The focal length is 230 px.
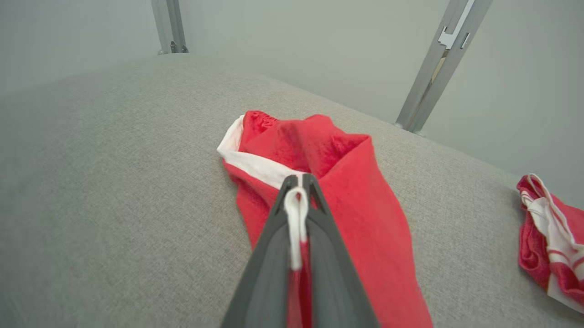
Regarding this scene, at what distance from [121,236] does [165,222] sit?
0.04m

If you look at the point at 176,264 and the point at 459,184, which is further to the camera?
the point at 459,184

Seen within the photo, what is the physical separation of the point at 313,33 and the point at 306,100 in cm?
38.1

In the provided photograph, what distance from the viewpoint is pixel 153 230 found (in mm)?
200

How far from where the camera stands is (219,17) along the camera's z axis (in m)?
0.84

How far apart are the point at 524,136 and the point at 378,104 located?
0.36m

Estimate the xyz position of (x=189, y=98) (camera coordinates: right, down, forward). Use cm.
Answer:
(-16.8, -10.7, 36.9)

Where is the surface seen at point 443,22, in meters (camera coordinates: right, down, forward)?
(0.350, -0.327, 0.505)

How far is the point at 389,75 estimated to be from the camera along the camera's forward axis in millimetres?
626

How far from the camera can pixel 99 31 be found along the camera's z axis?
2.301ft

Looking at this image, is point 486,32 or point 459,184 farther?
point 486,32

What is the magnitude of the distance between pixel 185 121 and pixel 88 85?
0.756 feet

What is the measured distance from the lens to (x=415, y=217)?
0.23 meters

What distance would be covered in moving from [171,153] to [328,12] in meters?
0.60

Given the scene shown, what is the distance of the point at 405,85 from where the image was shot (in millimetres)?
617

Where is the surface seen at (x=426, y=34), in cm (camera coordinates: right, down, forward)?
(32.6, -31.3, 53.4)

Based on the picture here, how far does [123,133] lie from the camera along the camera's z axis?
0.29 m

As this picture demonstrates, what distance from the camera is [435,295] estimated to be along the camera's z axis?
179mm

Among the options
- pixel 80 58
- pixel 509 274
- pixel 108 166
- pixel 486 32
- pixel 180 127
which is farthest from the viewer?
pixel 80 58

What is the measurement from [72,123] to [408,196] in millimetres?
450

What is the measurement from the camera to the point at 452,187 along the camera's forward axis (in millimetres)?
280

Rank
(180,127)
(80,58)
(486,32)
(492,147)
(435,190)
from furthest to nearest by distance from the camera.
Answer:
(80,58), (492,147), (486,32), (180,127), (435,190)

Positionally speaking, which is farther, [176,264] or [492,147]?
[492,147]
